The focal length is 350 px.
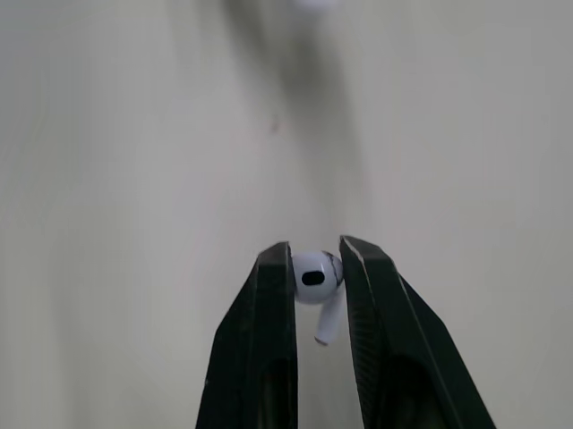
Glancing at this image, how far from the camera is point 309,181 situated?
18.8cm

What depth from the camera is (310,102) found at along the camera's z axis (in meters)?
0.19

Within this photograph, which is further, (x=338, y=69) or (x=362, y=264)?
(x=338, y=69)

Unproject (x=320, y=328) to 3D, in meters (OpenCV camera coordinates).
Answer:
(0.010, 0.037, 0.114)

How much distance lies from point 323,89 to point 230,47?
5.5 centimetres

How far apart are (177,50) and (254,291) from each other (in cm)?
15.9

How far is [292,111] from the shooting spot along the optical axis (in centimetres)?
19.1

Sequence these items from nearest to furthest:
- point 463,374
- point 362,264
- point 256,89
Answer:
point 463,374 < point 362,264 < point 256,89

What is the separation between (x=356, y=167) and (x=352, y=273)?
119 mm

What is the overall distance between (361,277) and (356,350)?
0.02 metres

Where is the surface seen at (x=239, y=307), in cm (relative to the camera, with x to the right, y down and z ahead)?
(-1.0, 1.9, 7.1)

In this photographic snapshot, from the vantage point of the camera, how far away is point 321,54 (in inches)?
7.66

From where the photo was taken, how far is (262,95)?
7.44 inches

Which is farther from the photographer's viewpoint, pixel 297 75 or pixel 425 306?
pixel 297 75

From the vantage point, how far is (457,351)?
6.2 centimetres

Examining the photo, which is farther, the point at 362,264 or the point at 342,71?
the point at 342,71

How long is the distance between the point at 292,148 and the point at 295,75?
0.04 metres

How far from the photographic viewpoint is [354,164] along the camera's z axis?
194 mm

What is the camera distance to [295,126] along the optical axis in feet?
0.62

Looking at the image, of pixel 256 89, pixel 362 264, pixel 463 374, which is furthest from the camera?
pixel 256 89

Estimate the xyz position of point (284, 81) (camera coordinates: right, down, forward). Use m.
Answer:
(-0.002, -0.073, 0.190)

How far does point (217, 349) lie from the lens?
0.07m

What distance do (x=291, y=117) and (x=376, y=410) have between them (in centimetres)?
15.4
